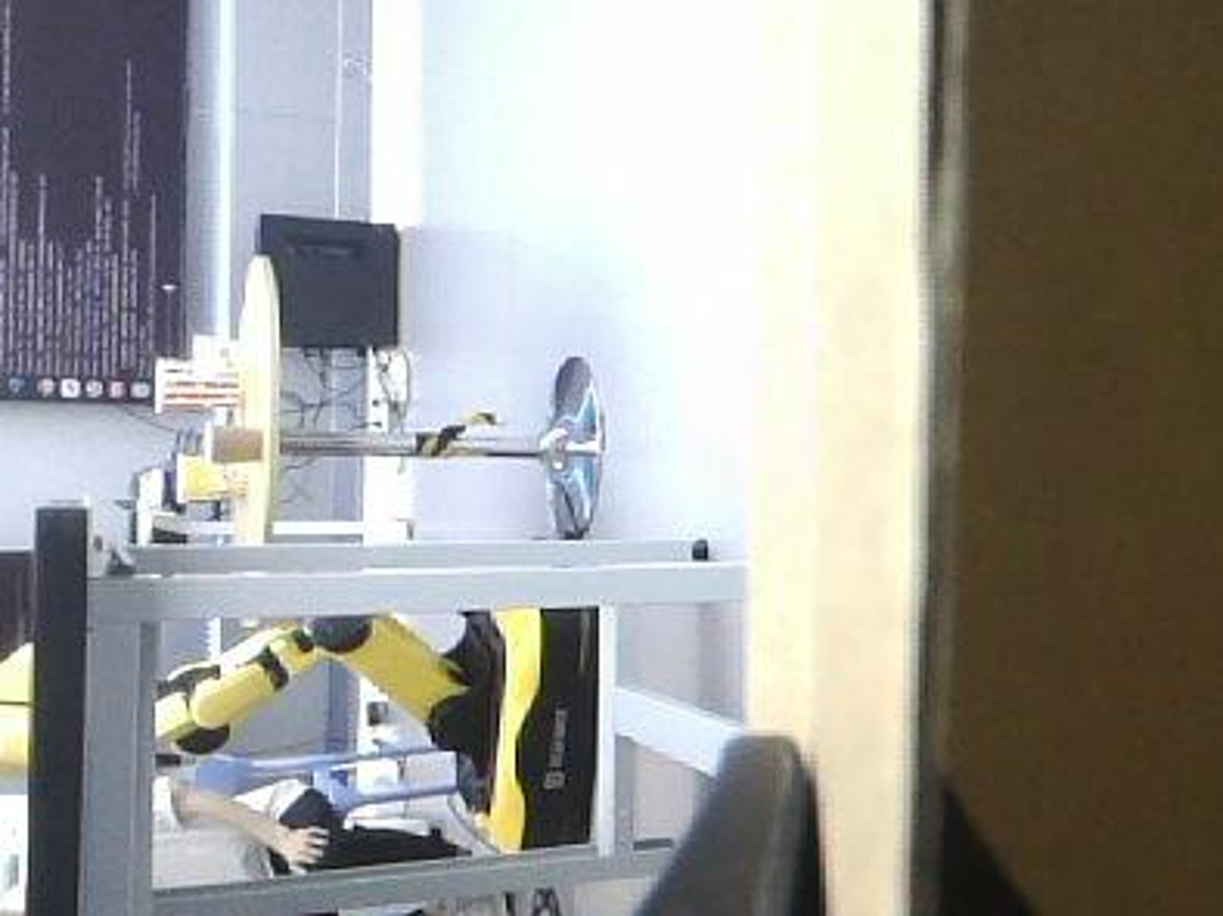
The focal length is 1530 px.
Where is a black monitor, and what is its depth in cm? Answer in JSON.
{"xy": [336, 265], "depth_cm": 534.7}
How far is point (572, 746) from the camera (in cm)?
353.9
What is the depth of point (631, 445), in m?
3.437
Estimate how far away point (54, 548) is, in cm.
161.6
